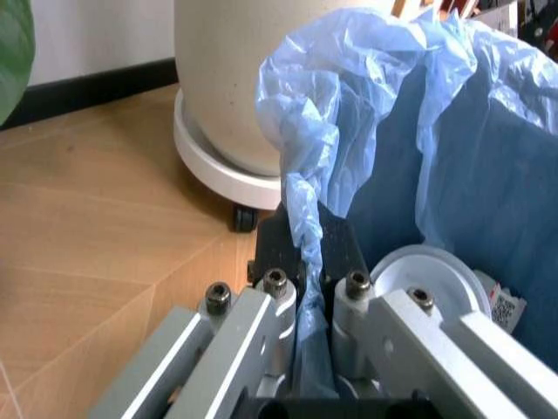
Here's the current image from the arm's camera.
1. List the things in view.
Gripper, plastic bag, blue bin, plant pot, leaf, wooden floor
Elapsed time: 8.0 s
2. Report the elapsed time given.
8.0 s
3. am i right that pixel x=44, y=202 is further from camera than the liner at x=306, y=209
Yes or no?
yes
4. Let me check the distance from pixel x=29, y=185 to the liner at x=306, y=209. Give it in cm. Leave out the unit.
67.0
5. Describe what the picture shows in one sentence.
A gripper pinches the edge of a translucent blue plastic bag lining a bin, beside a large pale pot on a wheeled base on a wooden floor.
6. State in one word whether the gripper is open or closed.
Closed
7. Depth of pixel x=33, y=297 from the viewer in cm? Leave out the unit.
44.2
